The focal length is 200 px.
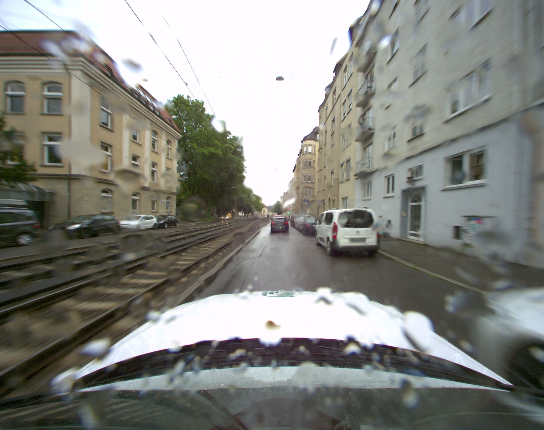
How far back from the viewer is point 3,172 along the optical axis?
1270 cm

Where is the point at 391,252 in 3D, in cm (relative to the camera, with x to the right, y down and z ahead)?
(418, 137, 734)

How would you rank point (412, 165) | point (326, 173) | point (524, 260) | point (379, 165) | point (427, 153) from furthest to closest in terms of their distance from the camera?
point (326, 173) → point (379, 165) → point (412, 165) → point (427, 153) → point (524, 260)

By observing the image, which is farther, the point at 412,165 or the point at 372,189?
the point at 372,189

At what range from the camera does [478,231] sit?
21.0 ft

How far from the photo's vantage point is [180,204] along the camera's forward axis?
2181 inches

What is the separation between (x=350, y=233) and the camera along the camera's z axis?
7235mm

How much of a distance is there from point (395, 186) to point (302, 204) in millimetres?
41572

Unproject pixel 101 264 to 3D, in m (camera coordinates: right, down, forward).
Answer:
(-5.25, 1.50, 6.12)

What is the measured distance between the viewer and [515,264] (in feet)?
18.0

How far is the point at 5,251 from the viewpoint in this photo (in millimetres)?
7865

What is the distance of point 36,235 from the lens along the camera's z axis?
32.7ft

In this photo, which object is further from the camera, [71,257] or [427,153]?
[427,153]

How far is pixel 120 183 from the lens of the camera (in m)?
20.9

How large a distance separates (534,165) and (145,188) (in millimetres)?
29920

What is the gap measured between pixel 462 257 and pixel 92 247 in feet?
45.6

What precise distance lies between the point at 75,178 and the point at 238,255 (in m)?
18.1

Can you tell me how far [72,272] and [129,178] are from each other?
2125 cm

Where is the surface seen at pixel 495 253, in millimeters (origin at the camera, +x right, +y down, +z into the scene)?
(6727, 1198, 6233)

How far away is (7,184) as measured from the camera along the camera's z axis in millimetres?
11703

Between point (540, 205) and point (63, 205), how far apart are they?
88.7 ft

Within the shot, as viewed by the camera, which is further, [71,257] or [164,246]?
[164,246]

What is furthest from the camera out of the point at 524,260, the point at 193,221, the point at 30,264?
the point at 193,221
